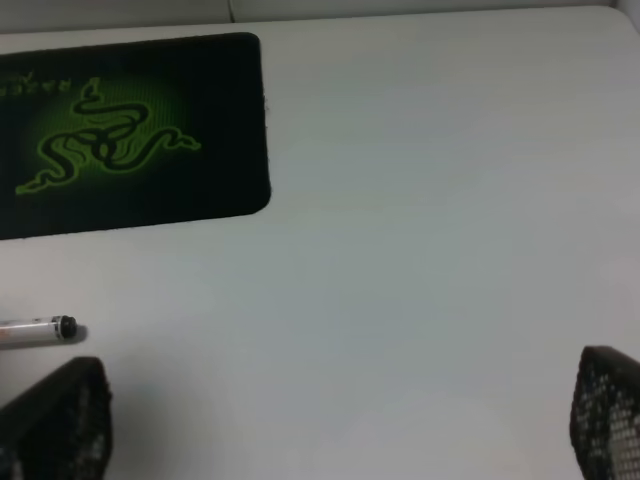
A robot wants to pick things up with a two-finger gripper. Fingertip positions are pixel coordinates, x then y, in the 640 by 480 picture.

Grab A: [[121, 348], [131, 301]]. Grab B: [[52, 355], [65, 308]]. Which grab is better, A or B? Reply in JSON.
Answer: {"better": "B", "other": "misses"}

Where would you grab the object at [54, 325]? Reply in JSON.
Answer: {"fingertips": [[51, 364], [66, 299]]}

